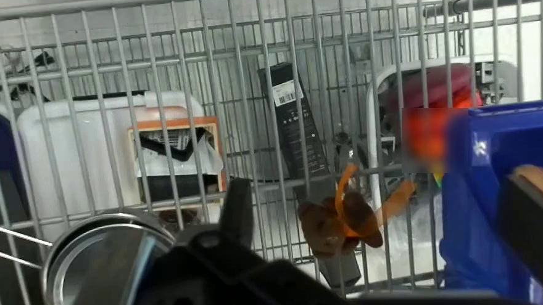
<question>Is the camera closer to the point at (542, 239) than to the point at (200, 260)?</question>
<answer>no</answer>
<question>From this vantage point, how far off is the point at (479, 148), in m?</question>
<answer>0.281 m</answer>
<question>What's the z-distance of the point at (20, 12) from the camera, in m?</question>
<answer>0.340 m</answer>
